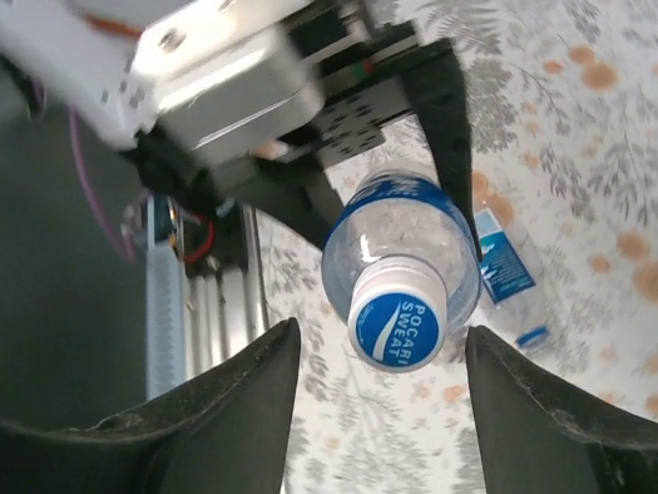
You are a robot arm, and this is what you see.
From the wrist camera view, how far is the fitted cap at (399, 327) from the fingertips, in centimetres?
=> 0.7 cm.
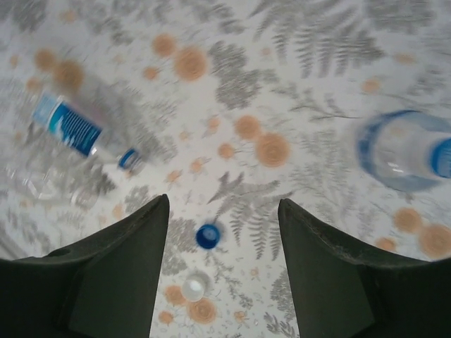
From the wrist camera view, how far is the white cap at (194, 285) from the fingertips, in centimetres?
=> 26.3 cm.
